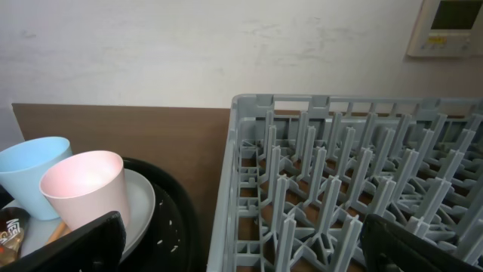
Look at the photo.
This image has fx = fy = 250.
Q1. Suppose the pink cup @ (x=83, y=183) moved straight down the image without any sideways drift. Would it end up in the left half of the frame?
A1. yes

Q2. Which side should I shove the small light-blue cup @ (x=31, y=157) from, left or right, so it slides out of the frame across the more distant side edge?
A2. left

